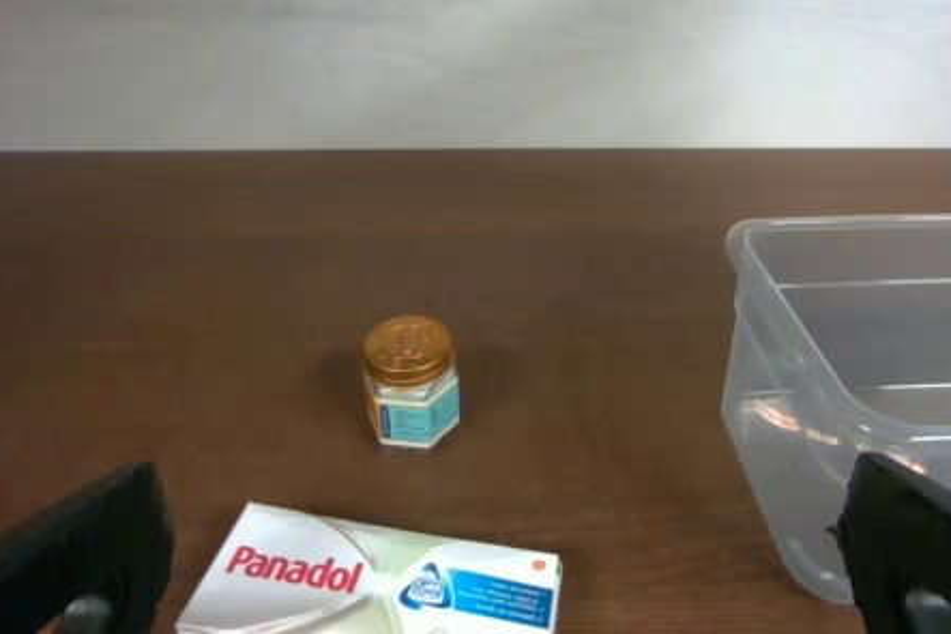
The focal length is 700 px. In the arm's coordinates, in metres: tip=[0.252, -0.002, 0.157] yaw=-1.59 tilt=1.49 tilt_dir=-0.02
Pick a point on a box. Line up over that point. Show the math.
Box: at (312, 572)
Going straight down, the gripper lands: below the image
Gap right in the image ≈ -0.066 m
Gap up in the image ≈ 0.084 m
Image right, in the arm's axes = (cos(yaw), sin(yaw)) = (cos(-1.59), sin(-1.59)) = (-0.019, -1.000)
Image up, in the arm's axes = (-sin(yaw), cos(yaw)) = (1.000, -0.019)
Move = gap right × image right + gap up × image up = -0.066 × (-0.019, -1.000) + 0.084 × (1.000, -0.019) = (0.085, 0.064) m
Target = tip + move = (0.252, -0.002) + (0.085, 0.064) = (0.337, 0.062) m
Length of the move = √(0.085² + 0.064²) = 0.106 m
Already lined up (within 0.02 m)? 0.106 ≥ 0.02, so no
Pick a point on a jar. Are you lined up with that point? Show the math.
Jar: at (408, 344)
Going straight down, the gripper lands: below the image
Gap right in the image ≈ -0.044 m
Gap up in the image ≈ 0.180 m
Image right, in the arm's axes = (cos(yaw), sin(yaw)) = (cos(-1.59), sin(-1.59)) = (-0.019, -1.000)
Image up, in the arm's axes = (-sin(yaw), cos(yaw)) = (1.000, -0.019)
Move = gap right × image right + gap up × image up = -0.044 × (-0.019, -1.000) + 0.180 × (1.000, -0.019) = (0.181, 0.041) m
Target = tip + move = (0.252, -0.002) + (0.181, 0.041) = (0.433, 0.039) m
Length of the move = √(0.181² + 0.041²) = 0.186 m
Lined up (within 0.02 m)? 0.186 ≥ 0.02, so no
